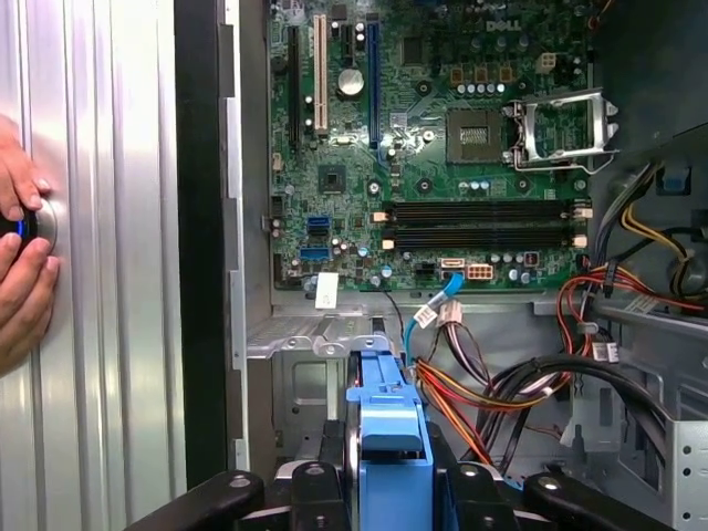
Question: Guess how far the point at x=115, y=64 is from the lens. Answer in a sentence.
Answer: The point at x=115, y=64 has a depth from the camera of 363mm.

Question: Please report the distance between the lens and the point at x=302, y=324. Answer in a sentence.
Answer: The camera sees the point at x=302, y=324 at a depth of 293mm.

Question: Does the gap between the lens and the point at x=291, y=458 exceed 800mm?
Answer: no

Question: Would you say the point at x=191, y=403 or the point at x=581, y=499 is farther from the camera? Answer in a sentence.
Answer: In terms of distance to the camera, between the point at x=191, y=403 and the point at x=581, y=499 the larger belongs to the point at x=191, y=403.

Question: Estimate the distance from the camera to the point at x=157, y=270. Answer in a sentence.
Answer: The distance between the camera and the point at x=157, y=270 comes out to 368mm.

Question: Checking: how far is the point at x=581, y=499 from the point at x=115, y=64? Answer in a sentence.
Answer: Between the point at x=581, y=499 and the point at x=115, y=64, the distance is 429mm.

Question: Distance, the point at x=157, y=270 to the point at x=189, y=465? Answer in a sentence.
Answer: The vector from the point at x=157, y=270 to the point at x=189, y=465 has a length of 219mm.

Question: How far off is the point at x=189, y=465 from whoever took this picture? Answer in a sentence.
Answer: The range from the camera to the point at x=189, y=465 is 191mm.

